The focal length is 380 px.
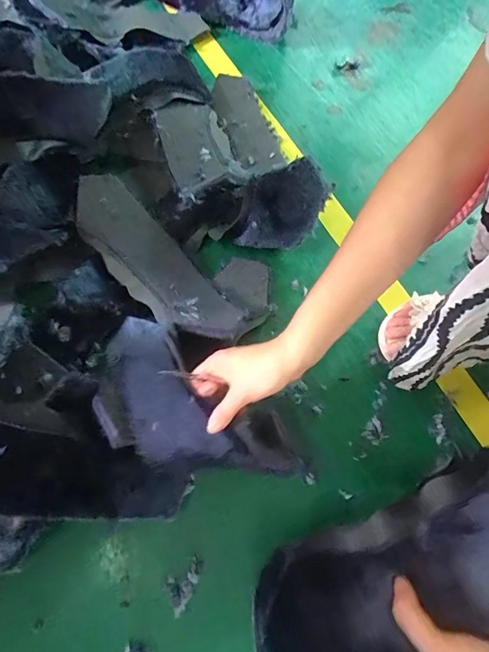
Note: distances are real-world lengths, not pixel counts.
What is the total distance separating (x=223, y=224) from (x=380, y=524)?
423mm

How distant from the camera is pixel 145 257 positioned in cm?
51.8

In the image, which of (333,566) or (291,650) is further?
(333,566)

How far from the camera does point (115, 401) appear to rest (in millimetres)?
415

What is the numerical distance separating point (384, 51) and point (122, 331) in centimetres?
77.1

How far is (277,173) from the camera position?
0.469 m

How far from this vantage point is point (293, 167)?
459 mm

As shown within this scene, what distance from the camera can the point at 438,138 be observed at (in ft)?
0.964

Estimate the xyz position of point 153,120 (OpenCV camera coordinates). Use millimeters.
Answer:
(-137, -311, 563)

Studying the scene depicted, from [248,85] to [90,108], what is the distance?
0.974 feet

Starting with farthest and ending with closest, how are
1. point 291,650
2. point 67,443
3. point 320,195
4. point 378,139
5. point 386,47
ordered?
point 386,47 → point 378,139 → point 320,195 → point 67,443 → point 291,650

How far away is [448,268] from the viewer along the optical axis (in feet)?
1.885

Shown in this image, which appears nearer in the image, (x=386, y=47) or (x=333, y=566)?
(x=333, y=566)

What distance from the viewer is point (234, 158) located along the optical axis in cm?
56.5

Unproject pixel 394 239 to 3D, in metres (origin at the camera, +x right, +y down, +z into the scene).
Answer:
(0.131, -0.076, 0.323)

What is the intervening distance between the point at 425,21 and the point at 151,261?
82.9 cm

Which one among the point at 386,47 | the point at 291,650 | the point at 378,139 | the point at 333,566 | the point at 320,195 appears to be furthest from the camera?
the point at 386,47

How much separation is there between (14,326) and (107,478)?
6.98 inches

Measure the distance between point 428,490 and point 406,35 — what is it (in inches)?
35.65

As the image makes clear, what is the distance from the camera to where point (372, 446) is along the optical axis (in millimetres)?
471

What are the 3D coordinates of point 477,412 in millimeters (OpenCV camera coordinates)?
(303, 112, 485)

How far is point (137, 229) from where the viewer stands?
0.534 m

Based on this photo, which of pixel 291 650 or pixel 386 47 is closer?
pixel 291 650
